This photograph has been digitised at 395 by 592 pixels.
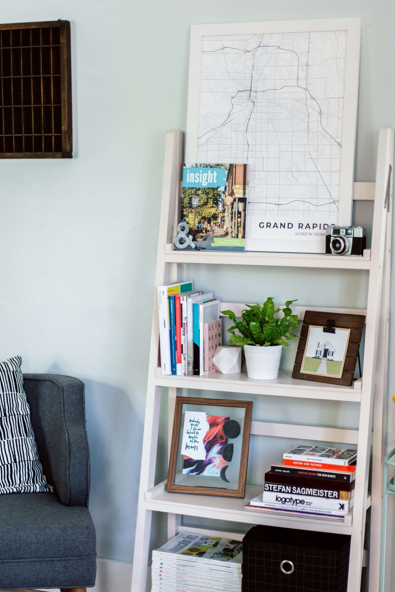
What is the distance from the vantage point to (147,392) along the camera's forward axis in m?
2.25

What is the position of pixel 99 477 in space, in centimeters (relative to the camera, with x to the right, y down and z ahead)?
(-34, 64, 258)

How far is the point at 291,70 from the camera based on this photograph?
7.41ft

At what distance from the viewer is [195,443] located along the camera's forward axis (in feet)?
7.55

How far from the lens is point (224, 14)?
2350 mm

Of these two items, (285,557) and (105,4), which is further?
(105,4)

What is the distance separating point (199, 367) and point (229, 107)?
0.81 metres

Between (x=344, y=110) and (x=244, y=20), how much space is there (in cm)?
44

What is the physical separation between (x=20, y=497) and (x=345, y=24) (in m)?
1.72

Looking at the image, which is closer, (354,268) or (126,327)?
(354,268)

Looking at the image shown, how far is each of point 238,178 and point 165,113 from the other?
374mm

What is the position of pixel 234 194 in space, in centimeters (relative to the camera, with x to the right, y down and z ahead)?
(11, -30, 225)

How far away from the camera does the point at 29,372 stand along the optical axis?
2.64m

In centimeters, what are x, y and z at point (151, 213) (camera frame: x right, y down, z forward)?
(-15, -27, 247)

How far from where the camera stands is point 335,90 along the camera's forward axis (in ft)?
7.27

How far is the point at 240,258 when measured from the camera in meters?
2.18

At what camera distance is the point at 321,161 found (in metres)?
2.23

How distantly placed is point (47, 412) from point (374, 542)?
110 cm

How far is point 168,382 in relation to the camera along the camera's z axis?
2.21 meters

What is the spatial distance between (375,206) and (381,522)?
0.91 metres
